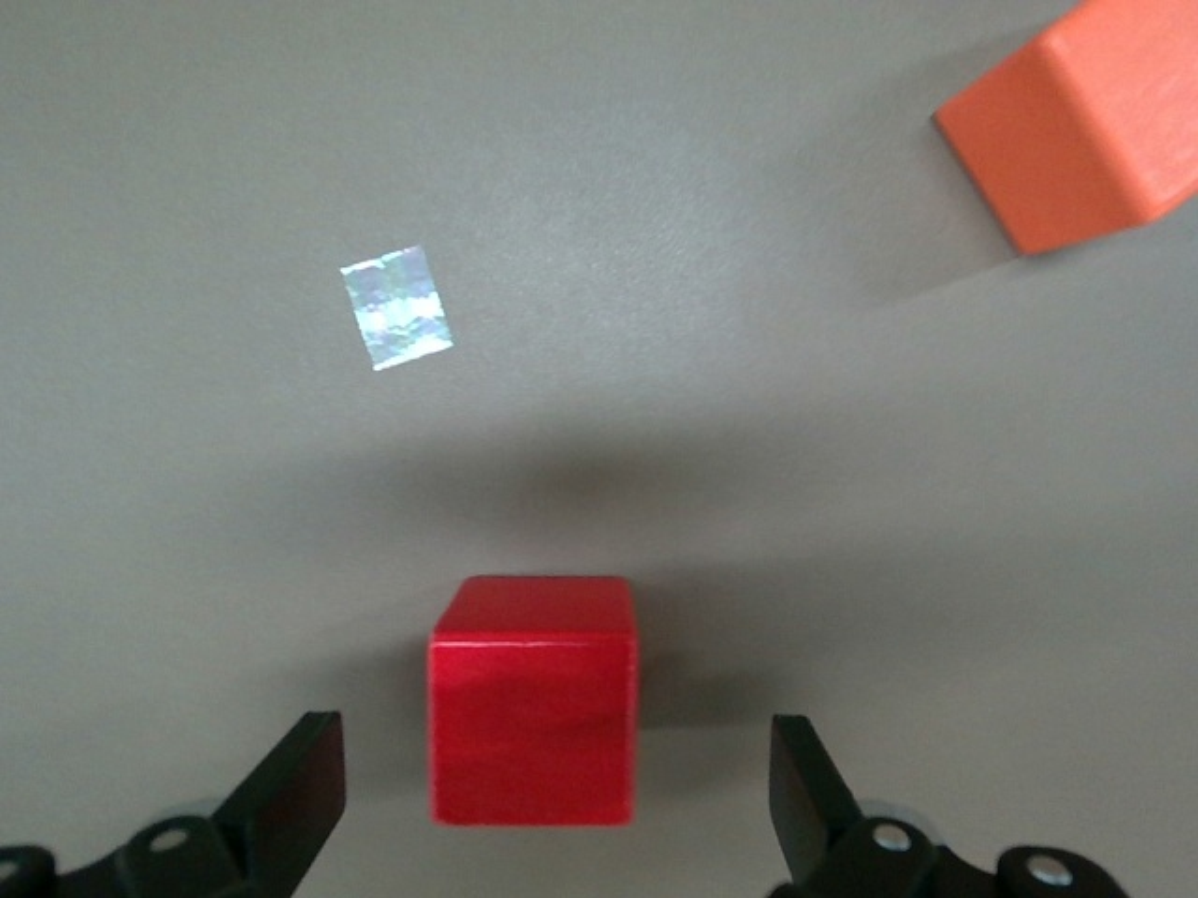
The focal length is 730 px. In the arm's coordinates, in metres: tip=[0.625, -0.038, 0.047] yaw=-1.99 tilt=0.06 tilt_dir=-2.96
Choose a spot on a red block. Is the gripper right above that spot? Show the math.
Red block: pixel (530, 653)
Spot straight below the gripper: (559, 731)
Offset right in the image ≈ -0.005 m
Offset up in the image ≈ 0.021 m
Image right, in the arm's axes = (cos(yaw), sin(yaw)) = (cos(-1.99), sin(-1.99)) = (-0.407, -0.913)
Image up, in the arm's axes = (-sin(yaw), cos(yaw)) = (0.913, -0.407)
Move = offset right × image right + offset up × image up = -0.005 × (-0.407, -0.913) + 0.021 × (0.913, -0.407) = (0.021, -0.004) m
Goal = tip + move = (0.625, -0.038) + (0.021, -0.004) = (0.646, -0.042) m
Length of the move = √(0.021² + (-0.004)²) = 0.021 m
Lined up (within 0.02 m)? 0.021 ≥ 0.02, so no
